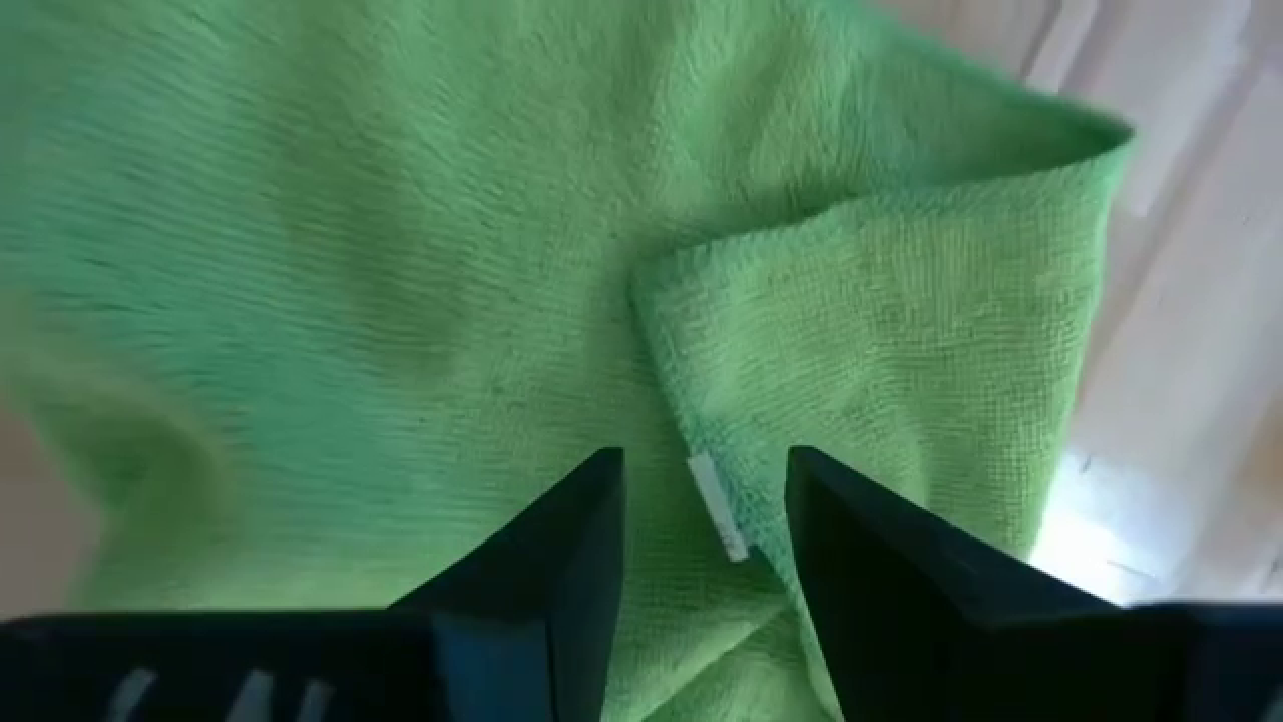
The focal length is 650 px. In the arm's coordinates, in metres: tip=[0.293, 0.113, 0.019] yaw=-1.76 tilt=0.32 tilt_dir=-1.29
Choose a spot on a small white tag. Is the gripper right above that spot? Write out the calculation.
Small white tag: pixel (714, 510)
Spot straight below the gripper: (660, 424)
Offset right in the picture: about 0.012 m
Offset up in the picture: about -0.019 m
Picture right, in the arm's axes = (cos(yaw), sin(yaw)) = (cos(-1.76), sin(-1.76)) = (-0.188, -0.982)
Picture up, in the arm's axes = (-sin(yaw), cos(yaw)) = (0.982, -0.188)
Move = offset right * picture right + offset up * picture up = 0.012 * (-0.188, -0.982) + (-0.019) * (0.982, -0.188) = (-0.021, -0.008) m
Target = tip + move = (0.293, 0.113) + (-0.021, -0.008) = (0.272, 0.105) m
Length of the move = sqrt((-0.021)^2 + (-0.008)^2) = 0.022 m
Lined up (within 0.02 m)? 0.022 >= 0.02, so no
